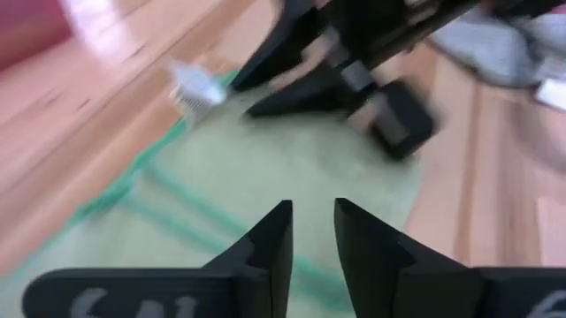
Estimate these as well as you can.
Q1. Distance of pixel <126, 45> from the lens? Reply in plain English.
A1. Somewhere near 29.1cm.

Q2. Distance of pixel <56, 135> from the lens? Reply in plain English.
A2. Somewhere near 22.2cm.

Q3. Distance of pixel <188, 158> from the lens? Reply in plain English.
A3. Somewhere near 21.5cm.

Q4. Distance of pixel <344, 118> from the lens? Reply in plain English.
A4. Somewhere near 24.4cm.

